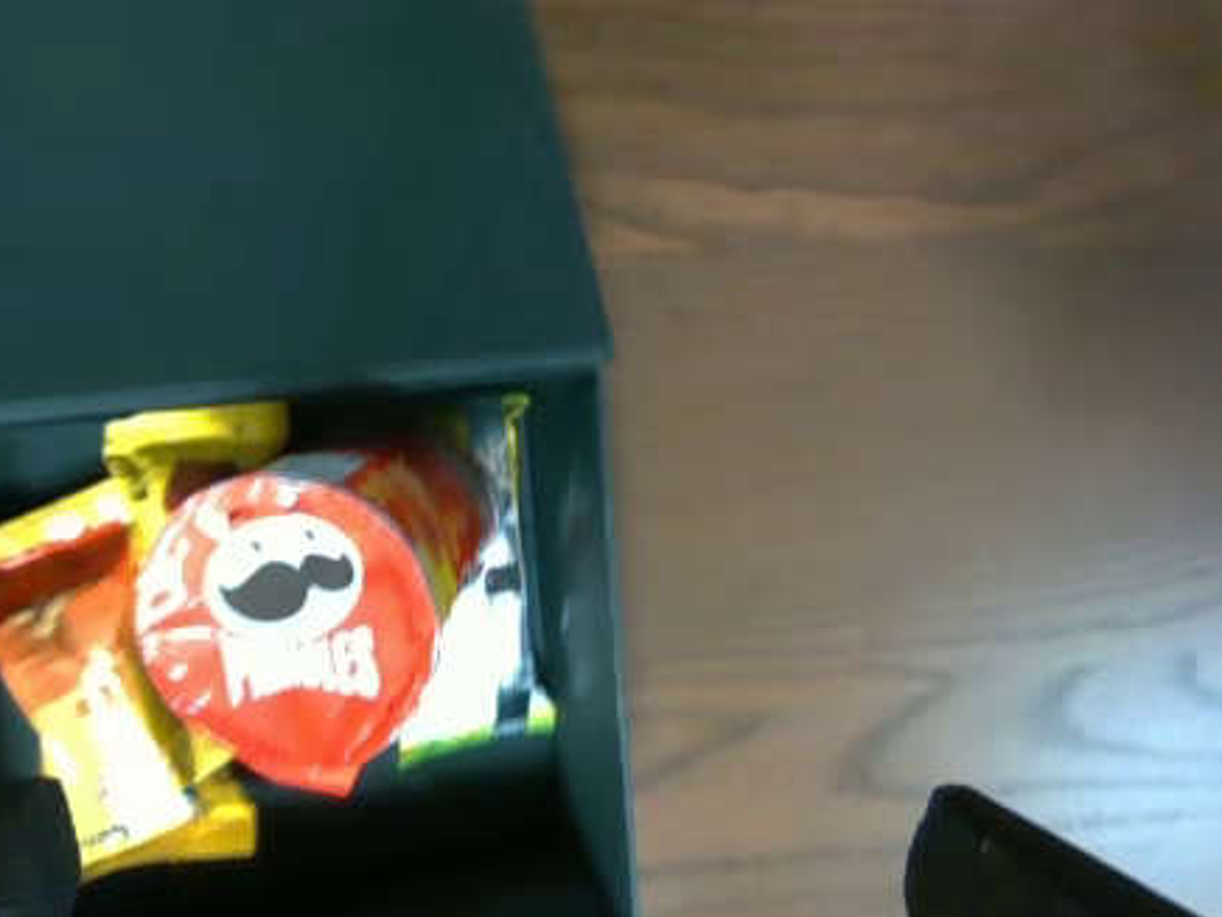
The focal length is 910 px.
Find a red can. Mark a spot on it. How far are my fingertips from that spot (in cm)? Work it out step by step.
Where the fingertips would meet: pixel (476, 828), depth ≈ 9.5 cm
Red can: pixel (315, 556), depth ≈ 19.9 cm
Ahead = object depth − fingertip depth = 19.9 − 9.5 = 10.4 cm
Right of the fingertips ≈ -3.6 cm
Down from the fingertips ≈ -2.3 cm
Distance = √(ahead² + right² + down²) = √(10.4² + (-3.6)² + (-2.3)²) = 11.2 cm
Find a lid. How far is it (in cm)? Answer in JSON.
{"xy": [133, 206], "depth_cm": 22.5}
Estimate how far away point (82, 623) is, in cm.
26.1
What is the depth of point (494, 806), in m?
0.335
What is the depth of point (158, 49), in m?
0.239
